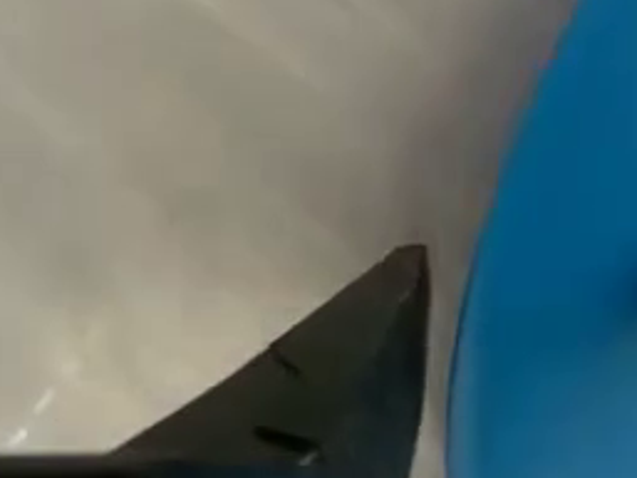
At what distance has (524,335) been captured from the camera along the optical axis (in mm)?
107

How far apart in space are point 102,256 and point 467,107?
57mm

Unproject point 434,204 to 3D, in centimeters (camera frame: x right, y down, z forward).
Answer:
(1.7, -0.5, 12.1)

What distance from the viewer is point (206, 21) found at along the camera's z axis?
4.41 inches

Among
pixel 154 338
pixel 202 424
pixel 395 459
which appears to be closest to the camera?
pixel 202 424

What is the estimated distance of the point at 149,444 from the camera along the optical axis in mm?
67

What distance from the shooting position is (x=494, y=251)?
102 millimetres

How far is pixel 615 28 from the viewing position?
0.306 feet

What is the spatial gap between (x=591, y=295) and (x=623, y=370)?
1.4 centimetres

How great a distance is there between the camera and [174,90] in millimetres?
116

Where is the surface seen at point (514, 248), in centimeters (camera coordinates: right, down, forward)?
(2.5, 0.1, 10.2)

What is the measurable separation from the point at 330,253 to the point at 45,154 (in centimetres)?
4.2

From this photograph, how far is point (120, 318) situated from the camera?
0.13 m

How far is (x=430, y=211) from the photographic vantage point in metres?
0.12

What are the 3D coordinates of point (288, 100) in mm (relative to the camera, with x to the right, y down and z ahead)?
(-4, -20, 116)

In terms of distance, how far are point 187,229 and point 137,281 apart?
1.1 cm

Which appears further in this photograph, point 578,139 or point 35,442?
point 35,442

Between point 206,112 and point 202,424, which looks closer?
point 202,424

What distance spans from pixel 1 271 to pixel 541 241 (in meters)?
0.08

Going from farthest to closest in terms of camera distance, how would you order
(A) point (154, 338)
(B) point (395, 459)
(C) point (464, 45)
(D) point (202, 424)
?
(A) point (154, 338)
(C) point (464, 45)
(B) point (395, 459)
(D) point (202, 424)

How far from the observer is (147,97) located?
0.12 metres

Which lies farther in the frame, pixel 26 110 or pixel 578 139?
pixel 26 110
